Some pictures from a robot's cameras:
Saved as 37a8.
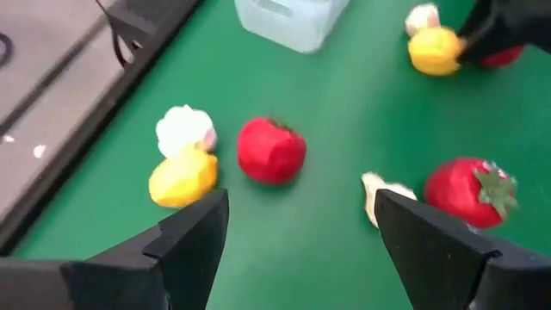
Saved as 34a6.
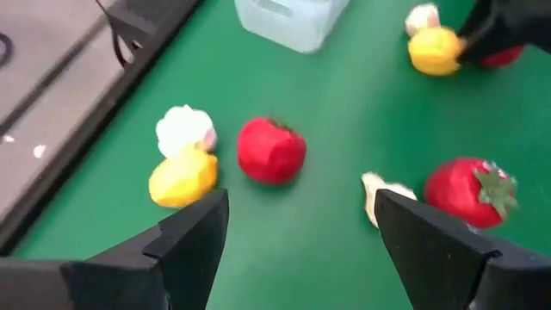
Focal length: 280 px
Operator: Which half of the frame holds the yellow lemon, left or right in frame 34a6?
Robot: left
